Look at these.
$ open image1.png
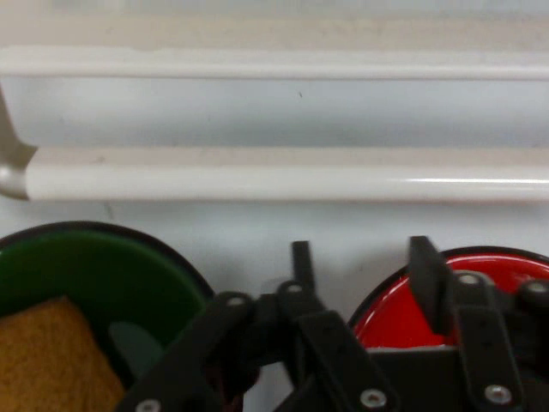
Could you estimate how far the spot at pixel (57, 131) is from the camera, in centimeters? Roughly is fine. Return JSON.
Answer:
{"answer_cm": 30}
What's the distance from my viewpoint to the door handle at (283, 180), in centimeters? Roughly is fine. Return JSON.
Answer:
{"answer_cm": 18}
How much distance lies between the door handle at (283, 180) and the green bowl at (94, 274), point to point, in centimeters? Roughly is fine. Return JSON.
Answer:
{"answer_cm": 12}
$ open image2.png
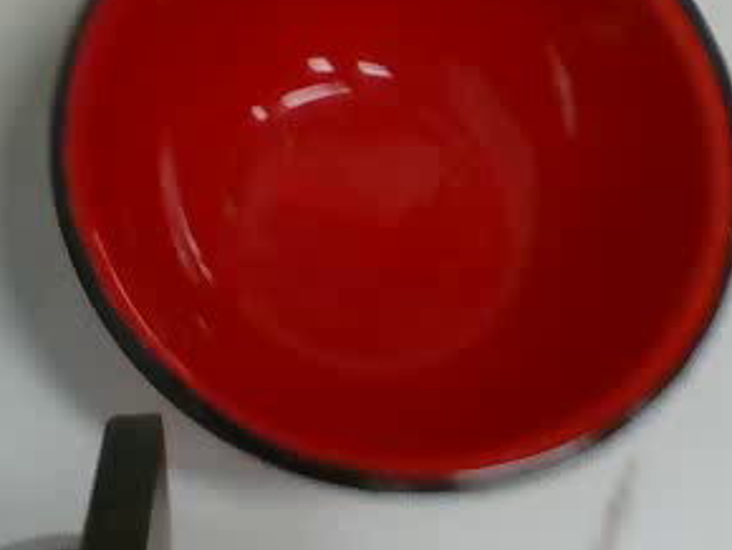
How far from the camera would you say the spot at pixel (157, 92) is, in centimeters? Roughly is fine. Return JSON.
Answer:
{"answer_cm": 35}
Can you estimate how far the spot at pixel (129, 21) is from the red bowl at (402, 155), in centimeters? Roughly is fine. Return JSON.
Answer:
{"answer_cm": 8}
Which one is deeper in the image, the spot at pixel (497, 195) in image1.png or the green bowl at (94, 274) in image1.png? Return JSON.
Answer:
{"answer": "green bowl at (94, 274) in image1.png"}
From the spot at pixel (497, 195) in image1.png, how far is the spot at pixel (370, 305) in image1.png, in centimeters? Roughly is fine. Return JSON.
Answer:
{"answer_cm": 7}
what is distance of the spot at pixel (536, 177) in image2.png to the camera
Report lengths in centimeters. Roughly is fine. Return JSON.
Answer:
{"answer_cm": 38}
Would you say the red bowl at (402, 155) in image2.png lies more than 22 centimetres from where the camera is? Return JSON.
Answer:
{"answer": true}
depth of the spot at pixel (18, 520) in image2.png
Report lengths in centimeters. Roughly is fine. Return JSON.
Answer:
{"answer_cm": 34}
